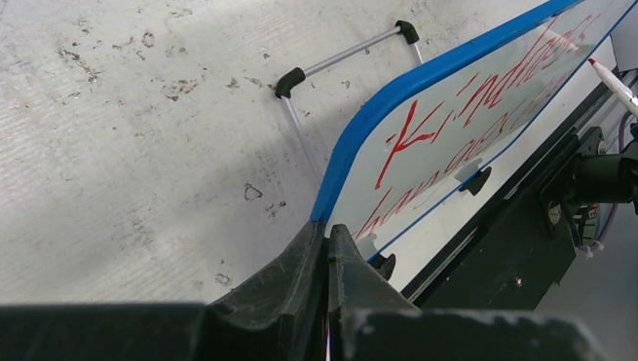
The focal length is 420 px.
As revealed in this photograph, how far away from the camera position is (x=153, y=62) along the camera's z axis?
0.252 m

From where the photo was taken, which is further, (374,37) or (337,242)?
(374,37)

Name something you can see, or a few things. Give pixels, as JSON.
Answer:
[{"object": "wire stand", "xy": [351, 50]}]

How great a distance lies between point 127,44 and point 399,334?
25.7cm

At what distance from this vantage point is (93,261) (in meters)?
0.233

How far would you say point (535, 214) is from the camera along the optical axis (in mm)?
486

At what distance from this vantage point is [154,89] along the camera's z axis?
251mm

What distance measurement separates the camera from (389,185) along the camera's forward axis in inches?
7.04

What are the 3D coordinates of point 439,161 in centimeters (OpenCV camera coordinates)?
(6.2, -1.0, 21.4)

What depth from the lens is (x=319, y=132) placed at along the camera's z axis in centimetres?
31.8

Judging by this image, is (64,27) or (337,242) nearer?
(337,242)

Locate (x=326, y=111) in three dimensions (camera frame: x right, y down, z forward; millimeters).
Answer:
(6, -53, 322)

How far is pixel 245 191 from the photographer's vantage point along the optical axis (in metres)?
0.283

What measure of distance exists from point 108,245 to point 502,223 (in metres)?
0.380

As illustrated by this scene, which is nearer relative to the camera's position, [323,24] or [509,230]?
[323,24]

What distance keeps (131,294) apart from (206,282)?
1.68 inches

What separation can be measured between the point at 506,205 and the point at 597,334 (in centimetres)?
31.2

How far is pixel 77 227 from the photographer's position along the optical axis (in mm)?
229
